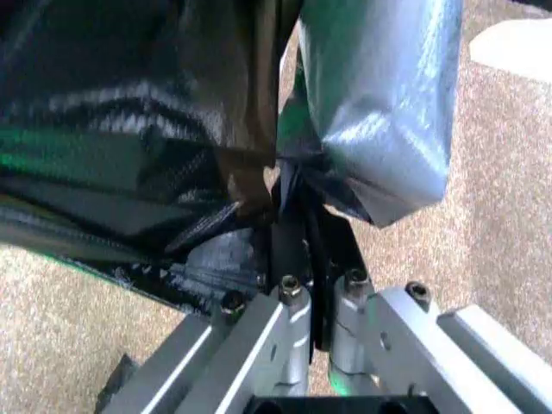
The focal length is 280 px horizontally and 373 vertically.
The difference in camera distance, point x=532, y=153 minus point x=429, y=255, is 2.3 inches.
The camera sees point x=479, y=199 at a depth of 14.7 inches.
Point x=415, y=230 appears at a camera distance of 13.8 inches.
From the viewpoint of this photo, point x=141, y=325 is 11.0 inches away.
